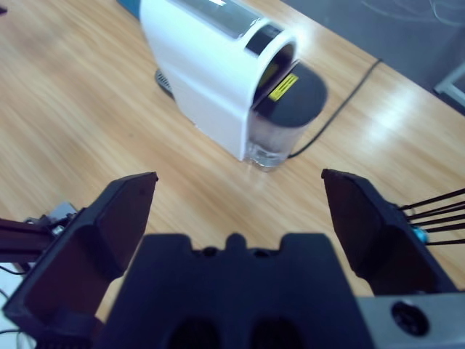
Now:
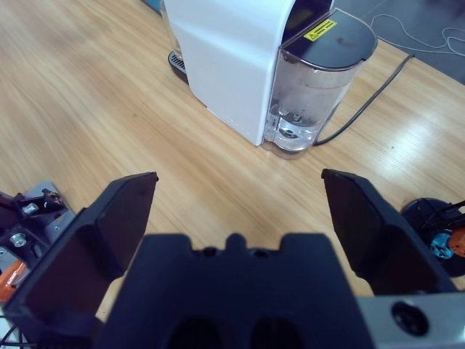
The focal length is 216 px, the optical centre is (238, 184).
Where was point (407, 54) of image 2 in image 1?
[374, 59]
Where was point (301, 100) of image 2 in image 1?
[271, 140]
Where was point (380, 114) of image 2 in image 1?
[345, 124]
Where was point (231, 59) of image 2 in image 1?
[213, 103]
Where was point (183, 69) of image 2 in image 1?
[170, 89]
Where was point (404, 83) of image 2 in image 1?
[369, 92]
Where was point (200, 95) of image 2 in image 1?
[189, 115]
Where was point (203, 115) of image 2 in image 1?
[192, 133]
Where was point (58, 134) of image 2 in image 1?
[65, 157]
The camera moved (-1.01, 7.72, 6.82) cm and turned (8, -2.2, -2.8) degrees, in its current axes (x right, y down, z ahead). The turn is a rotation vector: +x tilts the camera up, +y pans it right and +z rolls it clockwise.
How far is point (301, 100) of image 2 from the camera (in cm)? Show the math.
In image 1: (271, 140)
Lens distortion: small
Corrected for the turn = (271, 140) rotated by (-8, 2.2, 2.8) degrees = (280, 172)
Shift in y = 172 − 100 = 72 px
Pixels from centre = 172 − 184 = -12 px
Depth = (focal length × move down − pixels from centre × move ahead) / shift = (216 × 7.72 − (-12) × 6.82) / 72 = (1667.52 − (-81.84)) / 72 = 1749.36 / 72 = 24.3 cm
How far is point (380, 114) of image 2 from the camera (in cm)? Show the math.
In image 1: (345, 124)
Lens distortion: small
Corrected for the turn = (345, 124) rotated by (-8, 2.2, 2.8) degrees = (355, 160)
Shift in y = 160 − 114 = 46 px
Pixels from centre = 160 − 184 = -24 px
Depth = (focal length × move down − pixels from centre × move ahead) / shift = (216 × 7.72 − (-24) × 6.82) / 46 = (1667.52 − (-163.68)) / 46 = 1831.2 / 46 = 39.8 cm
